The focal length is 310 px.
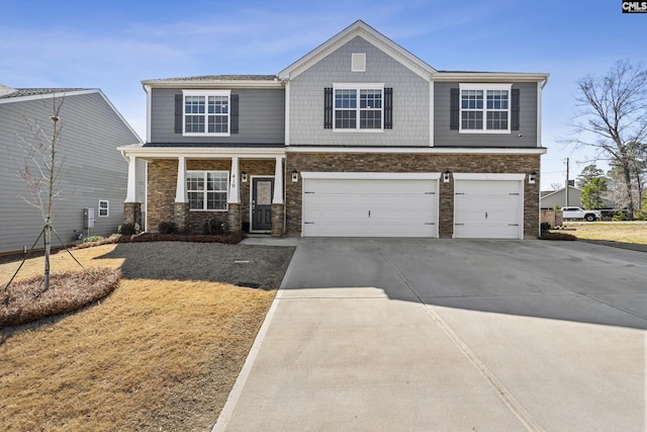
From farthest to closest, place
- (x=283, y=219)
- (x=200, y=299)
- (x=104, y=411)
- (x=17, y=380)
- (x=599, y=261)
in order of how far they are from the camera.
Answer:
(x=283, y=219), (x=599, y=261), (x=200, y=299), (x=17, y=380), (x=104, y=411)

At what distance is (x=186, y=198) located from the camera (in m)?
12.5

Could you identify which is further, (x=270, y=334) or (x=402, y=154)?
(x=402, y=154)

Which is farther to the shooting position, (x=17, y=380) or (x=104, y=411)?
(x=17, y=380)

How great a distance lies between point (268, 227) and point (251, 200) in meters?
1.37

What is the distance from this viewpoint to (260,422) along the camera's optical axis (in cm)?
257

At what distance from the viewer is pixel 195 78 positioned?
13.8 meters

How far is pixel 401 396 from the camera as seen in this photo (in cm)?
288

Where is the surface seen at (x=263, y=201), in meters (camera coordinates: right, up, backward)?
(-2.64, 0.62, -13.46)

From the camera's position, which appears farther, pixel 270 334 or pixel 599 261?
pixel 599 261

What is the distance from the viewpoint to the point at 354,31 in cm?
1259

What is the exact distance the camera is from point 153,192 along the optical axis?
13.5 m

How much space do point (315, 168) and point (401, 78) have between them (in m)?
5.18

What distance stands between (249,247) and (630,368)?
346 inches

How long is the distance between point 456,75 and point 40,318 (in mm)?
14628

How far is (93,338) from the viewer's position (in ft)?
13.6

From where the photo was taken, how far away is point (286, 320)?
4.57 metres

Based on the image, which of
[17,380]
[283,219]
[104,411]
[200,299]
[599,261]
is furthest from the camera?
[283,219]

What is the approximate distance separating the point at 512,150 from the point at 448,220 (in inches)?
151

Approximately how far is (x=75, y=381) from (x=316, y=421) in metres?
2.65

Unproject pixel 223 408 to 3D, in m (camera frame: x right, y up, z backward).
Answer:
(-0.89, -1.72, -2.74)

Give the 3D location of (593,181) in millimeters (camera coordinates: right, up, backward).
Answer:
(33507, 4259, -38062)

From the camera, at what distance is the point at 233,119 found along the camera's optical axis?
1334 cm
